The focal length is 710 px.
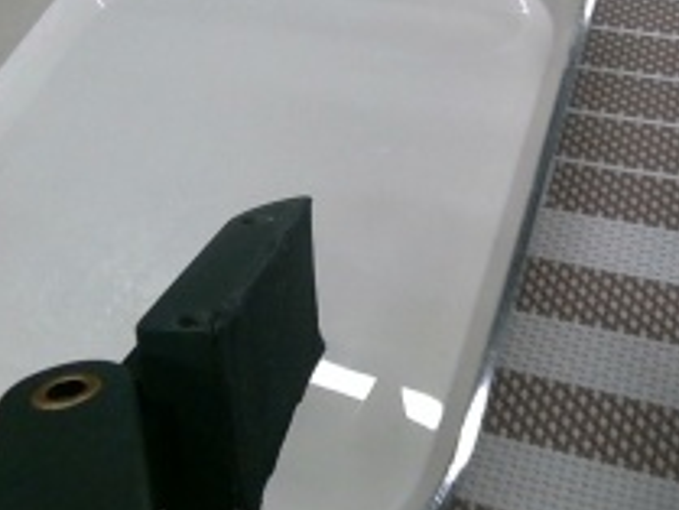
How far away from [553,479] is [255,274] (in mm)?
67

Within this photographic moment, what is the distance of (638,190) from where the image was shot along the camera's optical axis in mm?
133

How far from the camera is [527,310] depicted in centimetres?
12.9

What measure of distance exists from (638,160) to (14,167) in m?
0.143

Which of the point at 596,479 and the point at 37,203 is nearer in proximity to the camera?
the point at 596,479

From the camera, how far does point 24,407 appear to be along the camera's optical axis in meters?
0.069

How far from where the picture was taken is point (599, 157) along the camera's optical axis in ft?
0.454

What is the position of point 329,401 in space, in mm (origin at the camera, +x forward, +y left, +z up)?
(131, 1, -26)

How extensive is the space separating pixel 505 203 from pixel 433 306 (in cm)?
2.6

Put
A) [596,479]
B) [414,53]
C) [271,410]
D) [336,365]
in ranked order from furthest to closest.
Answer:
[414,53] > [336,365] > [596,479] > [271,410]

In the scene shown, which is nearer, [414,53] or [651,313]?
[651,313]

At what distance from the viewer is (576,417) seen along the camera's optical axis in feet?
0.384

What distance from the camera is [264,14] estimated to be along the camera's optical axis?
0.603ft

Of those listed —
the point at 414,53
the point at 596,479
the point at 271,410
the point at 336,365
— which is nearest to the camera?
the point at 271,410

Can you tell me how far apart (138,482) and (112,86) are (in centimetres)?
14.6

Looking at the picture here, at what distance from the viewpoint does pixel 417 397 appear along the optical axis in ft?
0.416

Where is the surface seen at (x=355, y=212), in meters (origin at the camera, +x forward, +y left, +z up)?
(0.148, -0.004, 0.009)

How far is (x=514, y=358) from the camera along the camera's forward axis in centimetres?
12.5

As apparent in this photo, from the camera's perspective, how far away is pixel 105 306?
15.4cm

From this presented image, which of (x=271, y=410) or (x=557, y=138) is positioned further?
(x=557, y=138)

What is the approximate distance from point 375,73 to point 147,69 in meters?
0.059

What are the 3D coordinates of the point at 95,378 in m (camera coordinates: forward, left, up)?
(0.071, 0.022, -0.011)

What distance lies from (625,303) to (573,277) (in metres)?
0.011
